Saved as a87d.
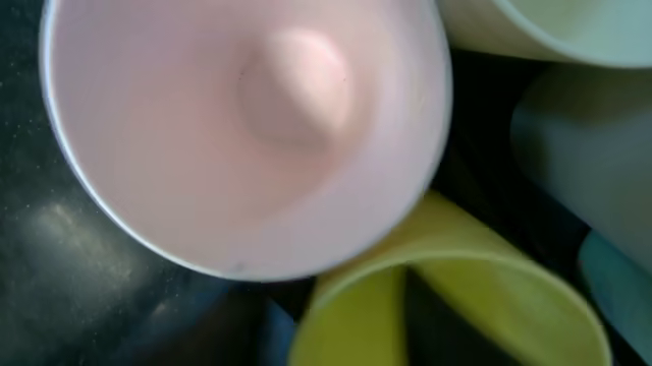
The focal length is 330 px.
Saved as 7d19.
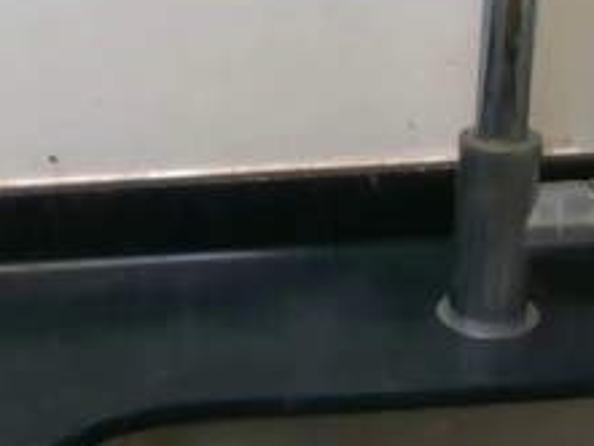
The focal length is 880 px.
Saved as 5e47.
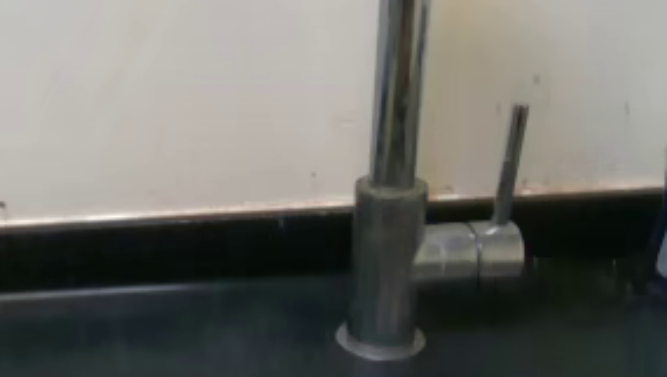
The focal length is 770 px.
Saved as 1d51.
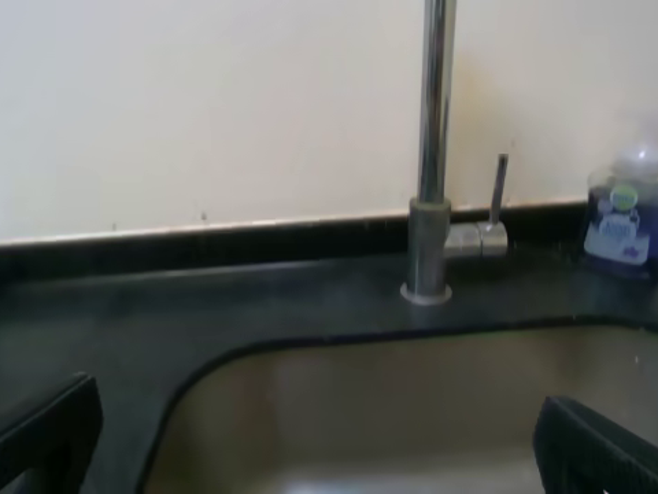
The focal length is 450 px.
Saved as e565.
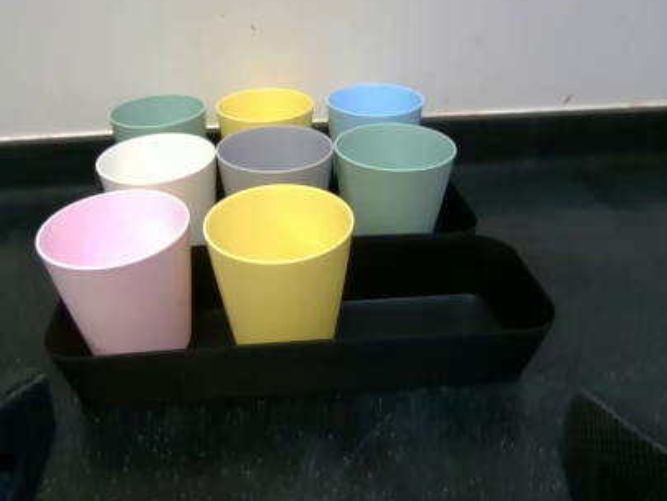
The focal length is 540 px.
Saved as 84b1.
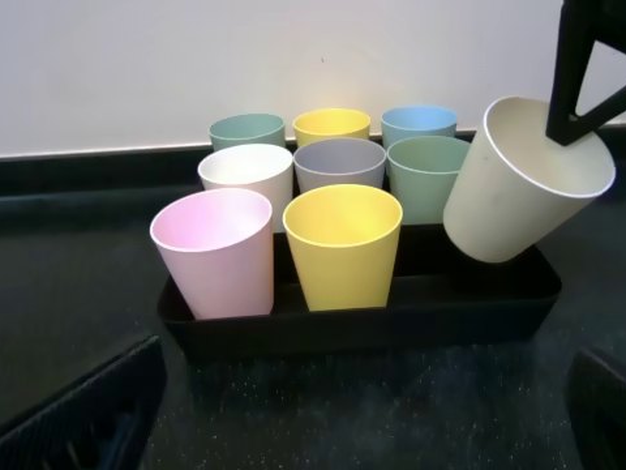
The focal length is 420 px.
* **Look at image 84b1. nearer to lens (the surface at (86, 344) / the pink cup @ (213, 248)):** the pink cup @ (213, 248)
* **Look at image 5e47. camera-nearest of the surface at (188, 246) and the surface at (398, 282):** the surface at (398, 282)
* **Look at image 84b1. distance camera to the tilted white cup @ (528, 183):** 20.7 centimetres
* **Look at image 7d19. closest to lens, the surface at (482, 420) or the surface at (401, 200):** the surface at (482, 420)
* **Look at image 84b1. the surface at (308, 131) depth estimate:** 43.6 centimetres
